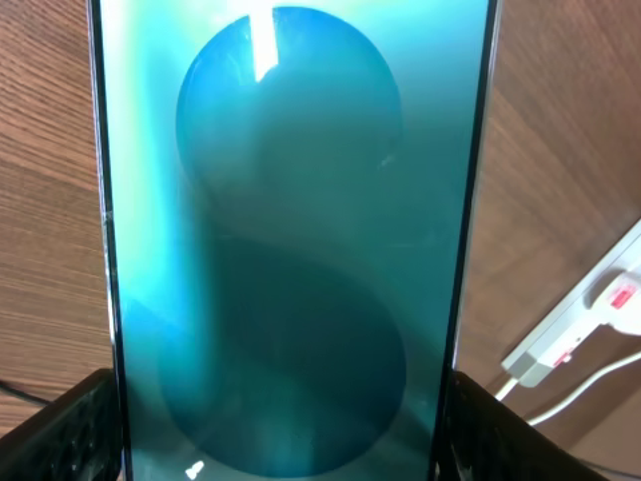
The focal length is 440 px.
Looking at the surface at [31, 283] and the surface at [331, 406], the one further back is the surface at [31, 283].
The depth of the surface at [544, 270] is 40.8 centimeters.
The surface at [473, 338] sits 41.9 centimeters from the camera.
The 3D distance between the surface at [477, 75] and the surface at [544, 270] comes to 38.3 centimeters.
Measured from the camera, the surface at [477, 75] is 7.2 centimeters away.
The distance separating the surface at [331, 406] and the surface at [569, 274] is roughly 42.2 centimeters.
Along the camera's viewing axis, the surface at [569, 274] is 43.3 centimeters out.
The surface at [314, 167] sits 7.2 centimeters from the camera.
